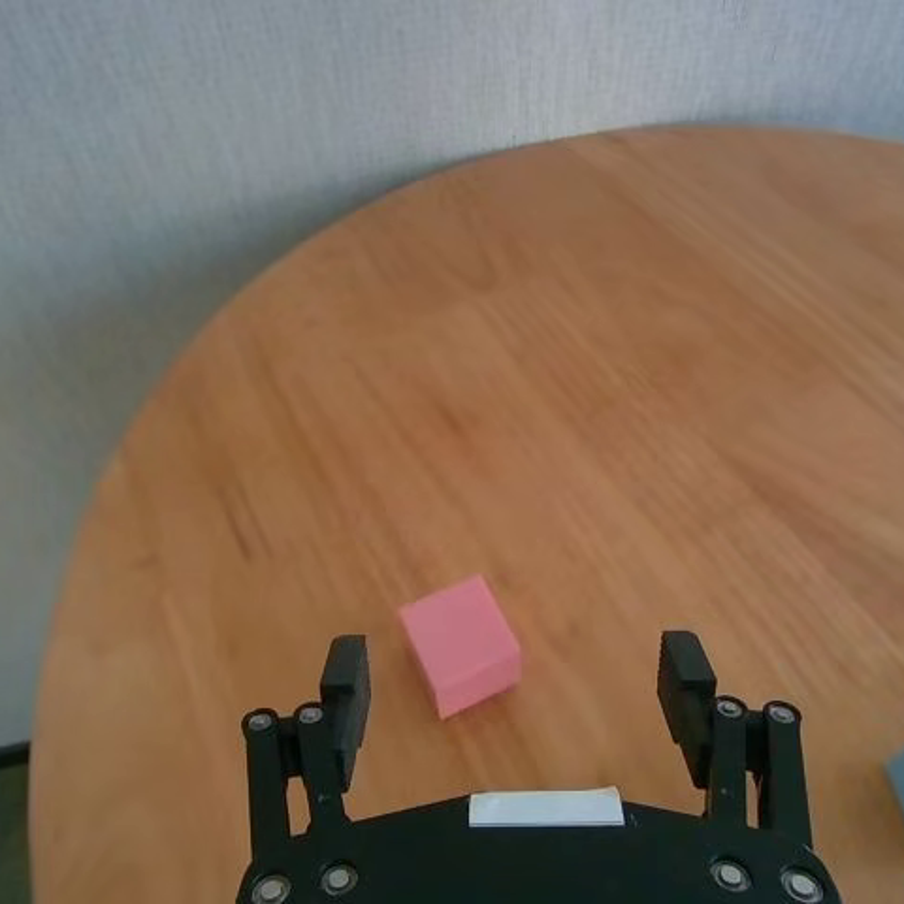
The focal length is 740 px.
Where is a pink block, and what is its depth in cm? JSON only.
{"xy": [462, 639], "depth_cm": 23.5}
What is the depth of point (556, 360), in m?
0.350
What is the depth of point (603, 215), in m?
0.418
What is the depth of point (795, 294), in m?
0.372
